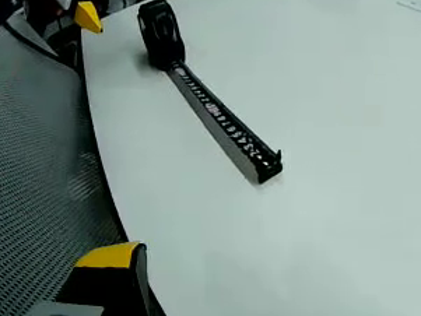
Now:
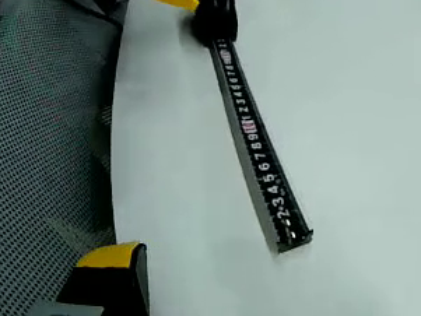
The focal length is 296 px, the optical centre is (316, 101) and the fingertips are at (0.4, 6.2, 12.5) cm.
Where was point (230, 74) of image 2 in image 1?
[190, 85]
